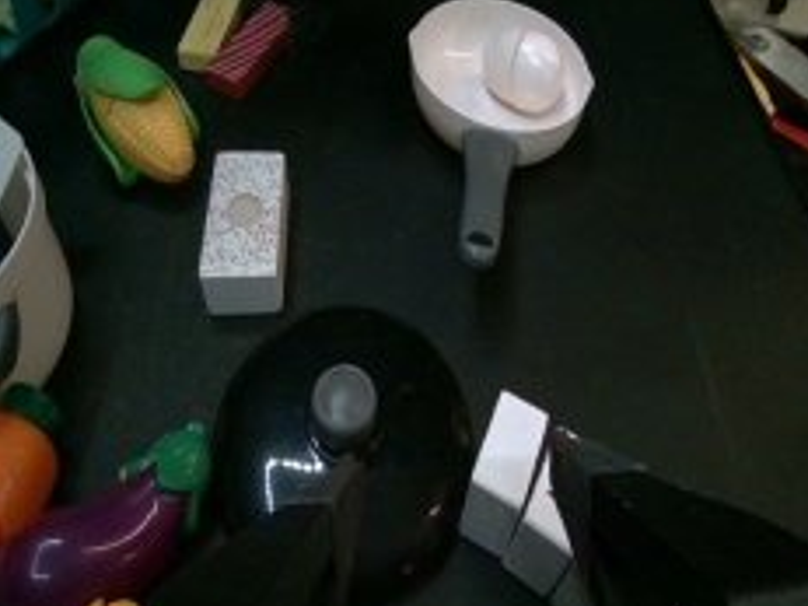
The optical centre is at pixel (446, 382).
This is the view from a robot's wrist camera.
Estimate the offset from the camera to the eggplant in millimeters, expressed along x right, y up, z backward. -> -111, -41, -183
